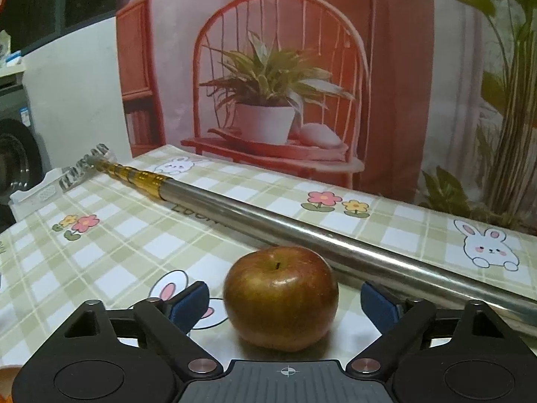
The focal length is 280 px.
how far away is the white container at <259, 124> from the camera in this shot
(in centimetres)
57.6 cm
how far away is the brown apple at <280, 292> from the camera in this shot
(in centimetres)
13.5 cm
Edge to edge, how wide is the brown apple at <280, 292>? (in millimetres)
63 mm
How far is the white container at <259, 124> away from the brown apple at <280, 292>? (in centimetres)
50.5 cm
